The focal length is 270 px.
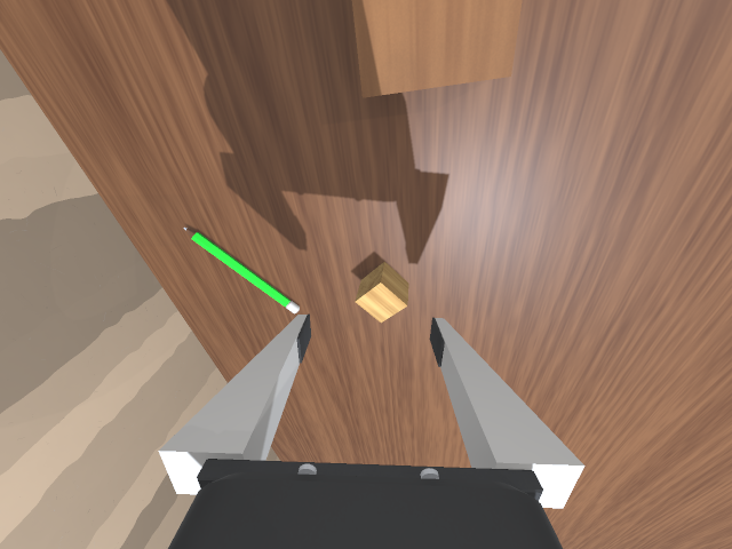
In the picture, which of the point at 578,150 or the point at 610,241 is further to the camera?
the point at 610,241

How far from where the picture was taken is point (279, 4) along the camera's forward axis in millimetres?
131

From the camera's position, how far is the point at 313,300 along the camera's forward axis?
0.242 m

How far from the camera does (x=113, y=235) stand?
481mm

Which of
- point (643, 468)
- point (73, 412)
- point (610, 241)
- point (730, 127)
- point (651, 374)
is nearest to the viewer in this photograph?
point (730, 127)

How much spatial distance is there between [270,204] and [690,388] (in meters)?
0.380

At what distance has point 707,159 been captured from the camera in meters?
0.139

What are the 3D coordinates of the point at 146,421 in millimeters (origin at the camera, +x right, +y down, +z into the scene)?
(-438, 294, 536)

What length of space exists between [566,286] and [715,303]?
9.5 cm

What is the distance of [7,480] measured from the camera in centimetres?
35.5

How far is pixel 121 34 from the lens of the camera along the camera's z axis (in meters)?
0.149

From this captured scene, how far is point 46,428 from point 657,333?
737 millimetres

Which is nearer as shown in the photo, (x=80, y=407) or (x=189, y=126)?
(x=189, y=126)

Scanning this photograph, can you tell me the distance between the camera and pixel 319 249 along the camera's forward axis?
21.0cm

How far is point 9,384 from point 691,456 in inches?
32.54

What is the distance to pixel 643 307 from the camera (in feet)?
0.635

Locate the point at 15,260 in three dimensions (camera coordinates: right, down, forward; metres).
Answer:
(-0.476, -0.019, 0.364)
